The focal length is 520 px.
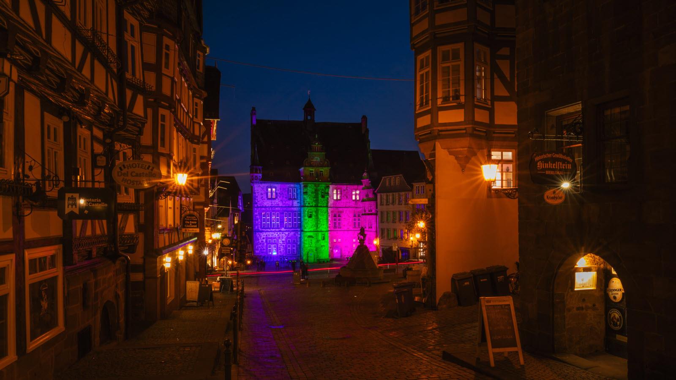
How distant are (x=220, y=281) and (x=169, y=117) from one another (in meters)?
13.1

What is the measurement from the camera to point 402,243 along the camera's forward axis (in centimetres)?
6128

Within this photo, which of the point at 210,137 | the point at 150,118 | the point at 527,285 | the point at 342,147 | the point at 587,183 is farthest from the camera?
the point at 342,147

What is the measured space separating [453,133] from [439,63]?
2717mm

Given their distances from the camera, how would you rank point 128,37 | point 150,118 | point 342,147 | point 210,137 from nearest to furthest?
point 128,37 < point 150,118 < point 210,137 < point 342,147

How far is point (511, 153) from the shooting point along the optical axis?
68.7ft

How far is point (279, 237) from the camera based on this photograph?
6950cm

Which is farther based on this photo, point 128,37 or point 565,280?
point 128,37

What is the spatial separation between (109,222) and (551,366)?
1083 cm

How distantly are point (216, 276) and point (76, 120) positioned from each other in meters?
26.5

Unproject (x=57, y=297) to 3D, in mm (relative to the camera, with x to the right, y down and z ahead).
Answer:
(-5194, 2000, 9625)

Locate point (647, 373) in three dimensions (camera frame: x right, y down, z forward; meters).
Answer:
(5.41, 3.22, 9.08)

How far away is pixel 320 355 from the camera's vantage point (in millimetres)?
13219

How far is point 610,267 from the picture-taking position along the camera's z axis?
12.0 m

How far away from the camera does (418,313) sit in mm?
19234

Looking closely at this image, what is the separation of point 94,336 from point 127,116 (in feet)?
18.7

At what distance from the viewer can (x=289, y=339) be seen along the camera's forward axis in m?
15.6

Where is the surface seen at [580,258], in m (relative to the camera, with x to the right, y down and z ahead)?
(5.23, 1.47, 11.21)

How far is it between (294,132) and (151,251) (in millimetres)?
60083

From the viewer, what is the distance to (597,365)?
10898 mm

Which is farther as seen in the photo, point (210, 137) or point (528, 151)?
point (210, 137)

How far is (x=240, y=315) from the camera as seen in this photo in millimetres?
18078
